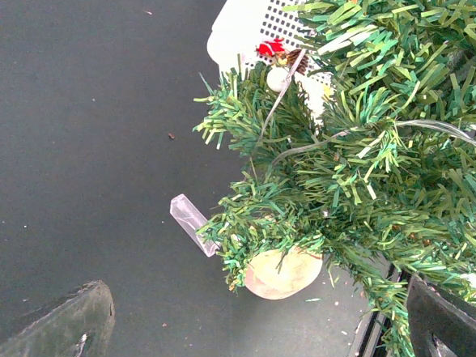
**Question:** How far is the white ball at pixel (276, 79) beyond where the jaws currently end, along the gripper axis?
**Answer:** Roughly 146 millimetres ahead of the tips.

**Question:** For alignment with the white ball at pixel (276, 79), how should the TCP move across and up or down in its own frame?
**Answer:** Go 8 millimetres right and 46 millimetres up.

